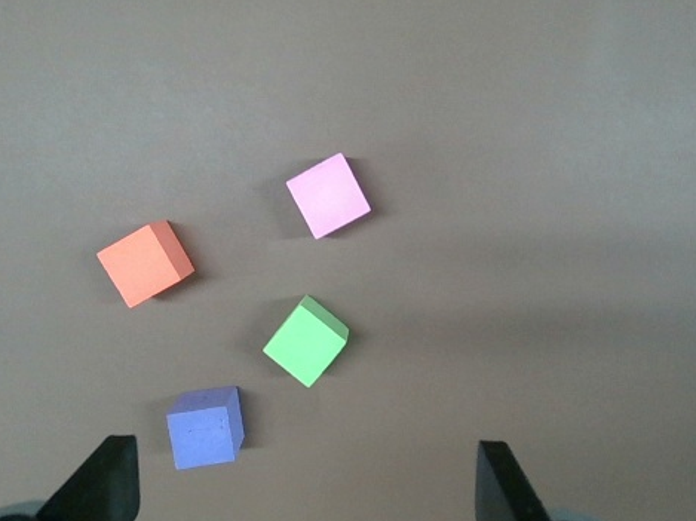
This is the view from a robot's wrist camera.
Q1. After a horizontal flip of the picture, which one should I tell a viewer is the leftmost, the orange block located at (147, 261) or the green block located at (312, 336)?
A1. The green block.

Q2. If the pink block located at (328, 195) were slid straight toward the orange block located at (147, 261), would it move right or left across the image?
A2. Left.

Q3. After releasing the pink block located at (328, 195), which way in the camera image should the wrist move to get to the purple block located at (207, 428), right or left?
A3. Left.

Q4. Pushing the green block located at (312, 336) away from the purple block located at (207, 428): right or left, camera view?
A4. Right.

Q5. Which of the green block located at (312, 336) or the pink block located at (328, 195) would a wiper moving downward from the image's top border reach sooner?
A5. The pink block.

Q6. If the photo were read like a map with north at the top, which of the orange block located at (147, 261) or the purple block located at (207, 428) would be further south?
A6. The purple block.

